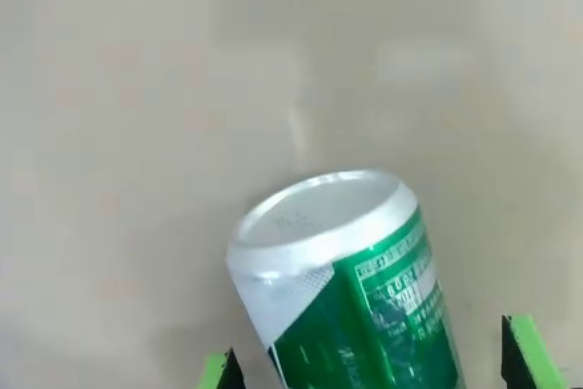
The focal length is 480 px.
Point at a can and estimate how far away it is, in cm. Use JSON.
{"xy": [329, 260], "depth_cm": 11.0}
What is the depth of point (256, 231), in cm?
12.7
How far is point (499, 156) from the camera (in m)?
0.152
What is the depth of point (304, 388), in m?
0.123
